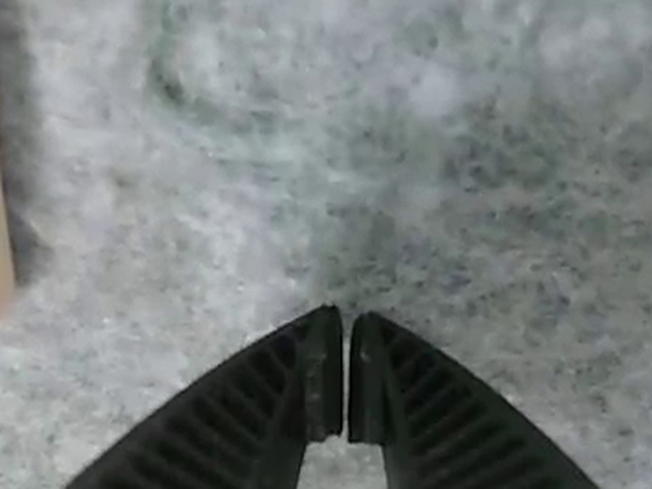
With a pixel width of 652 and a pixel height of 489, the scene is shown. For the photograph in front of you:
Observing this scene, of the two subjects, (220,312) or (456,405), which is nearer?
(456,405)

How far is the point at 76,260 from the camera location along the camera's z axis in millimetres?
127

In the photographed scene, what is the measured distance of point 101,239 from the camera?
0.12 m

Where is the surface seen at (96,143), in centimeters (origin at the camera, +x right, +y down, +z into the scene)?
(-3.3, -1.4, 12.0)

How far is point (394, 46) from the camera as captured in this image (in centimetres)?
11.2

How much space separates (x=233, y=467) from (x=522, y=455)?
33 millimetres

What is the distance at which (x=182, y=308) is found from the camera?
129 millimetres

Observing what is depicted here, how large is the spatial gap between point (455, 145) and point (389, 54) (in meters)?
0.02

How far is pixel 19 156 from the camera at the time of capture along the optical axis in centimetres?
12.1

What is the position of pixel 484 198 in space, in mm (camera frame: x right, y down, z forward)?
(23, -7, 120)

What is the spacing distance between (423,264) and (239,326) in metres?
0.03

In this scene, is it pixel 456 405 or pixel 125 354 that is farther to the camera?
pixel 125 354

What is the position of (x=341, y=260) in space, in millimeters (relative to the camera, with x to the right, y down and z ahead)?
(2, 2, 125)

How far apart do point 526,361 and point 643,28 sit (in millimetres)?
53

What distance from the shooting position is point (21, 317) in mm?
131

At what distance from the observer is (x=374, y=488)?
5.50 inches

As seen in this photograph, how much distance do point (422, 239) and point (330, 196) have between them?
0.049 feet

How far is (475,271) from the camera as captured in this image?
0.12 metres

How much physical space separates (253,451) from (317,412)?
1.4cm

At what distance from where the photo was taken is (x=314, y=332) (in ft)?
0.38
